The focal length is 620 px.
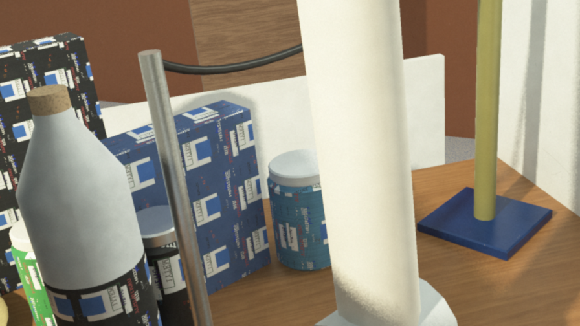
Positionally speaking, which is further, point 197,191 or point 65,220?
point 197,191

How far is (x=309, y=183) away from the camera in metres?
0.717

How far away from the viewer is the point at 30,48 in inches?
28.56

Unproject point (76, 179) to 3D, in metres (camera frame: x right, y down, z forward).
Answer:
(-0.165, 0.013, 0.480)

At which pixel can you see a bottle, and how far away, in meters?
[82, 221], 0.485 meters

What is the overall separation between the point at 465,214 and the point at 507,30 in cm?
28.8

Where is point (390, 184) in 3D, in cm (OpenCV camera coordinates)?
(5.9, 1.3, 37.0)

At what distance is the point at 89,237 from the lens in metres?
0.492

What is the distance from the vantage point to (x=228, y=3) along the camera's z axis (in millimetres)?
2199

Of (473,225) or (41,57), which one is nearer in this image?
(41,57)

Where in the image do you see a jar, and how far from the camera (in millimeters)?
[298,211], 727 millimeters

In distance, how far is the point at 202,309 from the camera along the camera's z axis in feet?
1.561

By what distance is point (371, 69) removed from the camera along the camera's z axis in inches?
13.49

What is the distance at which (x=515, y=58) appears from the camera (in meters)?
0.901

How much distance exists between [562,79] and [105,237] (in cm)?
60.5

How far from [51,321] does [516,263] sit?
53.4 centimetres

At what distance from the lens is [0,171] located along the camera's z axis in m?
0.745

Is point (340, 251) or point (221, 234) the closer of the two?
point (340, 251)

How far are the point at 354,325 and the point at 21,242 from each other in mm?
392
